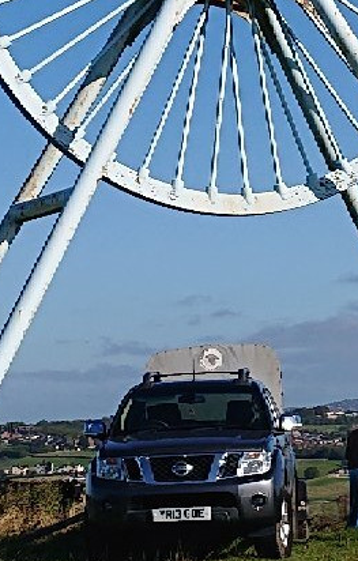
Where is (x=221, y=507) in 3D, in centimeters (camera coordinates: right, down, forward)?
(39, 212, 1482)

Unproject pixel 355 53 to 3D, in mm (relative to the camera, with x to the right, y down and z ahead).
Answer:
(2051, -2626, 18192)

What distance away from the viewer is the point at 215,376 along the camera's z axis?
1912cm

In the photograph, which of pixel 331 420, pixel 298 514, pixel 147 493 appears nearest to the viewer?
pixel 147 493

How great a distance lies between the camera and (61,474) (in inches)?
832

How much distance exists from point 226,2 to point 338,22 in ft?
4.49

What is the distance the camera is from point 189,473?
1493cm

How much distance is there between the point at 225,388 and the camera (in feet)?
55.8

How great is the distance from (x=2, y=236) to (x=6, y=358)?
8.18 feet

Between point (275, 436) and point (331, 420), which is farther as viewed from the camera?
point (331, 420)

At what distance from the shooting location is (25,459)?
40131mm

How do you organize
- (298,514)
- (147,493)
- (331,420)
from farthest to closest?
(331,420) → (298,514) → (147,493)

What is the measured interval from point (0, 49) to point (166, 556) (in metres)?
5.41

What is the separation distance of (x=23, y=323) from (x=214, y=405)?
8.57ft

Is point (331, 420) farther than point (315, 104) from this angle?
Yes

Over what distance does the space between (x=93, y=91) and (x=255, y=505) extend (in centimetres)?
514

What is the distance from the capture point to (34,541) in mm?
18401

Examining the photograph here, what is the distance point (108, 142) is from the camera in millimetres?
16261

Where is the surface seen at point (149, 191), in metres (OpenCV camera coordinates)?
(-0.33, -0.97, 17.17)

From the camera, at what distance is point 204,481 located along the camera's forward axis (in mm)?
14878

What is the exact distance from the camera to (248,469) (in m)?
15.0

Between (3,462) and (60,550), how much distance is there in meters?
26.2
